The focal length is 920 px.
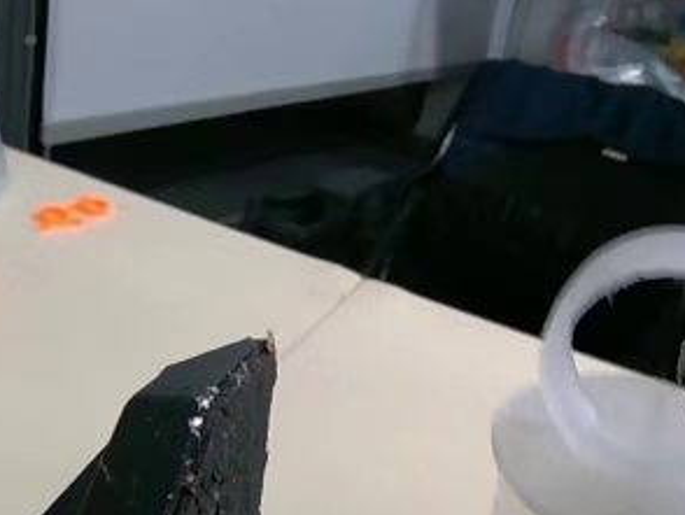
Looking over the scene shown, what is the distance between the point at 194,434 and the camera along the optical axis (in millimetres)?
76

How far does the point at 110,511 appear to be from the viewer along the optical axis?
6.9cm

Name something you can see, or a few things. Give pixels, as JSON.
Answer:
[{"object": "plunger ring", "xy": [658, 308]}, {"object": "dark chair", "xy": [567, 203]}]

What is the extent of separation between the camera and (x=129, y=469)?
0.073m

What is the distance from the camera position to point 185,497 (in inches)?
2.77

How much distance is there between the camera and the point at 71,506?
71mm
